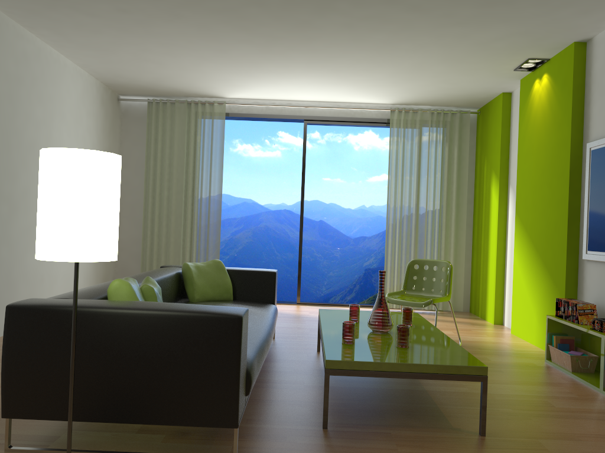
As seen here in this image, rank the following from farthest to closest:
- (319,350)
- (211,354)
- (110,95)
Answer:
1. (110,95)
2. (319,350)
3. (211,354)

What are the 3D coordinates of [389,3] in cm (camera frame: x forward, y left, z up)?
(375, -62, 160)

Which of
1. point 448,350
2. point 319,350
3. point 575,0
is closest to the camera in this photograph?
point 448,350

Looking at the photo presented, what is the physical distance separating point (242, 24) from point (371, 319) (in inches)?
101

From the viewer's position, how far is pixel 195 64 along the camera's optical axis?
536 cm

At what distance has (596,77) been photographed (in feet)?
13.7

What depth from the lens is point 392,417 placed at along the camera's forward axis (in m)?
2.82

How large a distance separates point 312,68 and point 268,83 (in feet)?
2.61

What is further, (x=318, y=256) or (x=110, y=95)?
(x=318, y=256)

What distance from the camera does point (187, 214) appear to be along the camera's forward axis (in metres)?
6.72

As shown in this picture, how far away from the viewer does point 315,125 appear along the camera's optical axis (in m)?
13.1

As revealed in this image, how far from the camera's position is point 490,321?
6.03 meters

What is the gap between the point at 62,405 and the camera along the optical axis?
220 cm

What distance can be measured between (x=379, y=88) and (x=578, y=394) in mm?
3842

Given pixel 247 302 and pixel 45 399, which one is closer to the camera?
pixel 45 399

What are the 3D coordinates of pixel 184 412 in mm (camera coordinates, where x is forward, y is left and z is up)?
(2197, 497, -779)

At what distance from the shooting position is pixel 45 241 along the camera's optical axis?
6.01 ft

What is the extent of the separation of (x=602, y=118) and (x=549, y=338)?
1779 millimetres

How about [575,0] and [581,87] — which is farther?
[581,87]

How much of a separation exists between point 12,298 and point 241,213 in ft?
27.9

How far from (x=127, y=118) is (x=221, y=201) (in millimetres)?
1678

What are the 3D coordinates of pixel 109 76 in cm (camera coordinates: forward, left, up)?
(591, 218, 170)

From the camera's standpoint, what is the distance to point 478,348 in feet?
15.2
